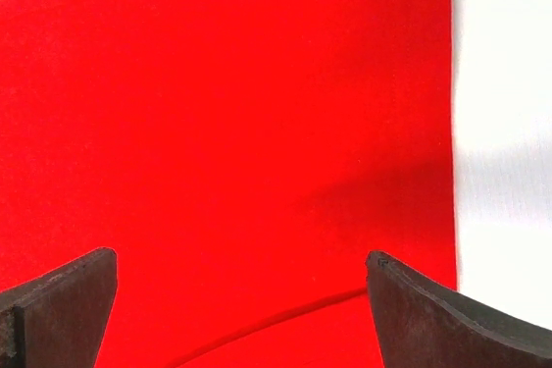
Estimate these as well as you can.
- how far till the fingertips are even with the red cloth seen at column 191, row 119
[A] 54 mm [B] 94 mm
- B
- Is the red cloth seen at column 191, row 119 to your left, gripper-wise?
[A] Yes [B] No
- A
